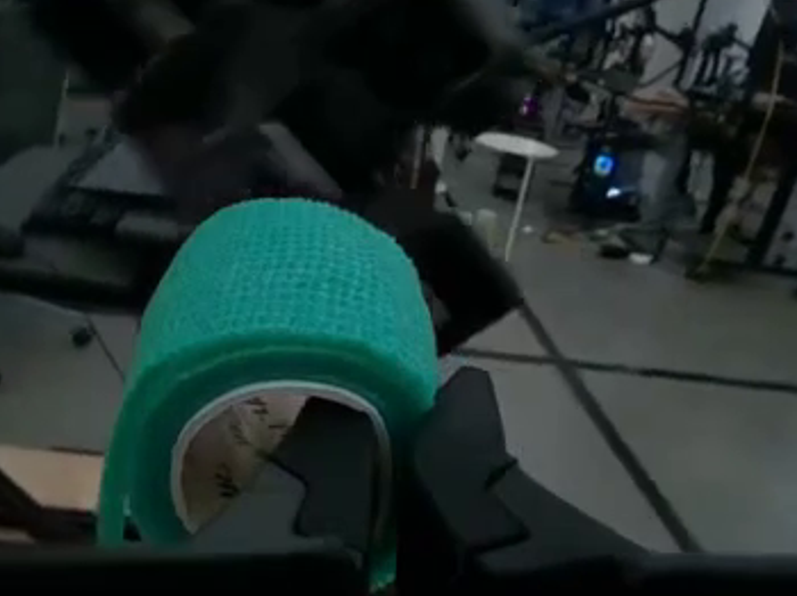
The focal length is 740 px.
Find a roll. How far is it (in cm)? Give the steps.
Position in the image: (283, 324)
Edges: (130, 371), (436, 371)
Size in the image = 436 − 130 = 306 px
True size ≈ 3.7 cm
Distance from the camera = focal length × true size / size in the image = 740 × 3.7 / 306 = 8.9 cm
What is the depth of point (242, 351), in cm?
8.4
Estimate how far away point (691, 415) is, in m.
2.708
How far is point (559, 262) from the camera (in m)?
4.001
